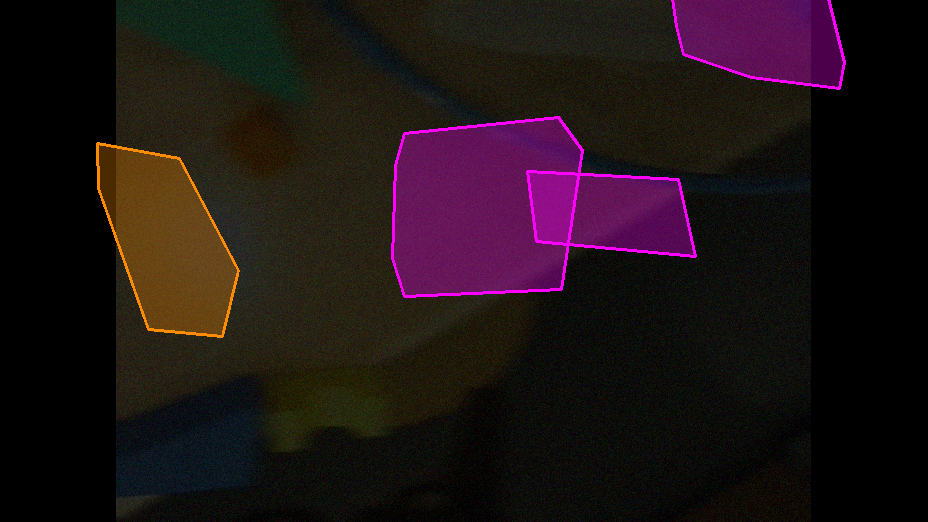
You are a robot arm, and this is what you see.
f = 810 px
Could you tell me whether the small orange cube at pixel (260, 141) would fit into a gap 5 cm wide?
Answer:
Yep
